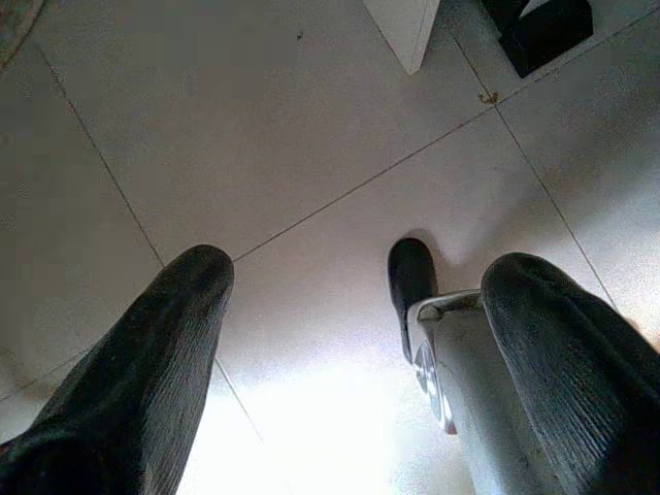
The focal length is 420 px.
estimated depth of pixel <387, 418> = 63.3 centimeters.
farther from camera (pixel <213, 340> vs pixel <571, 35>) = Pixel <571, 35>.
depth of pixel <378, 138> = 62.4 centimeters.
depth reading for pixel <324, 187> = 63.2 centimeters.
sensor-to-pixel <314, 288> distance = 63.9 centimeters.
